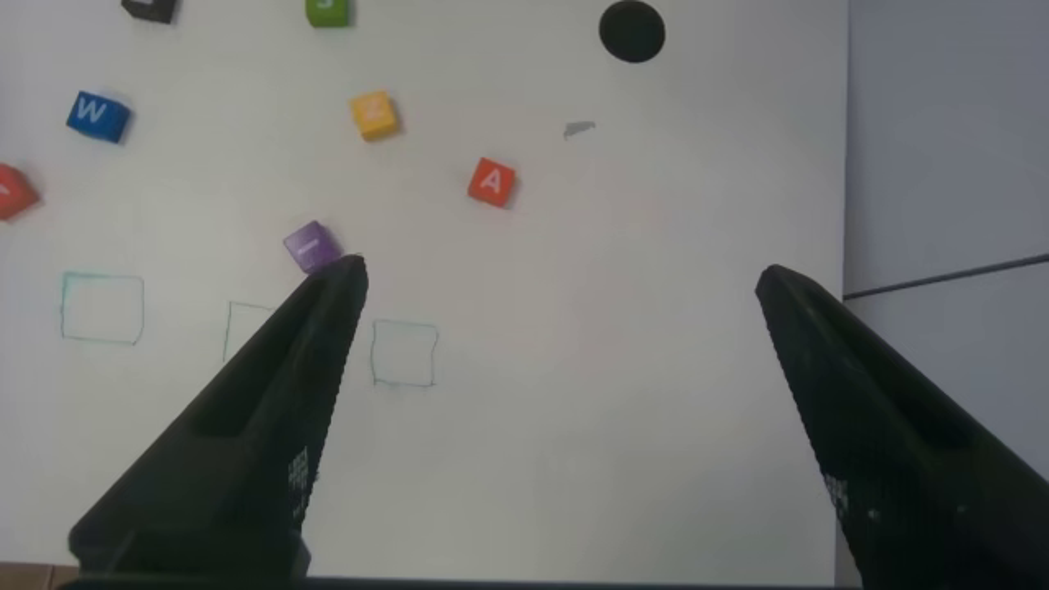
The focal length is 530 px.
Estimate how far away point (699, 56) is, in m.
0.47
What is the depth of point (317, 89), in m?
0.43
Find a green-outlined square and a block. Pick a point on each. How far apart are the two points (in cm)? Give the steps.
Green-outlined square: at (104, 297), depth ≈ 39.9 cm
Block: at (100, 115), depth ≈ 39.7 cm
Gap in the image plane ≈ 13.7 cm
Depth gap = 39.9 − 39.7 = 0.2 cm
Total distance = √(gap in the image plane² + depth gap²) = √(13.7² + 0.2²) = 13.7 cm
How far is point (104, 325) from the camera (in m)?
0.40
